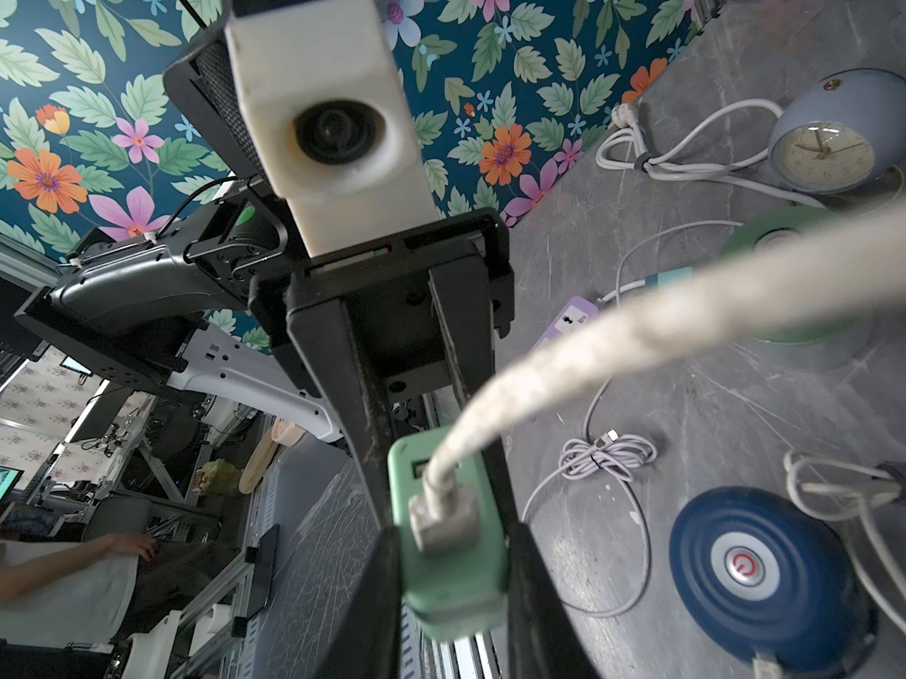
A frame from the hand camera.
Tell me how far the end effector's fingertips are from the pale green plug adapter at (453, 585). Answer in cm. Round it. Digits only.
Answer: 2
